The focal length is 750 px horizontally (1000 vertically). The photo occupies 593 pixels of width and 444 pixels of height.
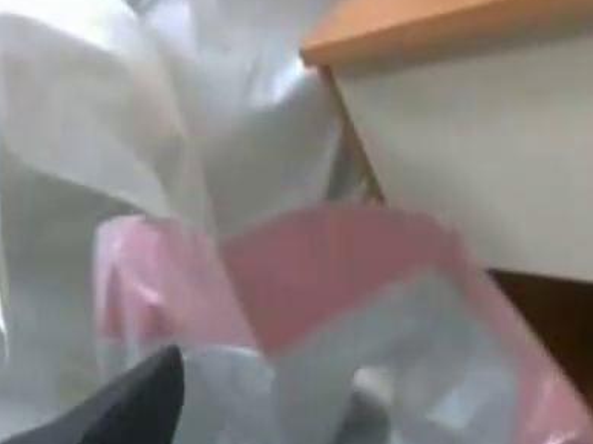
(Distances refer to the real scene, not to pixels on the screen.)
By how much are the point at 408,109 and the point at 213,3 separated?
0.20 metres

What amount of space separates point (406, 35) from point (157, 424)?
0.37 meters

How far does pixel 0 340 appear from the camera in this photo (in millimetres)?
503

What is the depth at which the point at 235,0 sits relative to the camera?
645 millimetres

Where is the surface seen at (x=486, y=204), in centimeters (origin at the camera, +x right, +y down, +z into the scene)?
(13.2, -1.0, 50.5)

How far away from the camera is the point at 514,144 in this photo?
45.4 cm

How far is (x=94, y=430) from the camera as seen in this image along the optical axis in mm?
102

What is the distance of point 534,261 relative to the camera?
1.617 feet

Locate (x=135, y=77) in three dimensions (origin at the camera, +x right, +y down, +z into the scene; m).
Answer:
(-0.095, -0.066, 0.487)

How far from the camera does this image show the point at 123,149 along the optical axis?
0.47 meters

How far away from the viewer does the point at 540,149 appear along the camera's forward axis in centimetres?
43.8

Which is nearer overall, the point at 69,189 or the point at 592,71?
the point at 592,71

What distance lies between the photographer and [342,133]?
66.8 cm

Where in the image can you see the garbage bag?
(429, 441)

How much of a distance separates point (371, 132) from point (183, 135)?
143 millimetres

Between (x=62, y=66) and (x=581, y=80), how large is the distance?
28.4cm
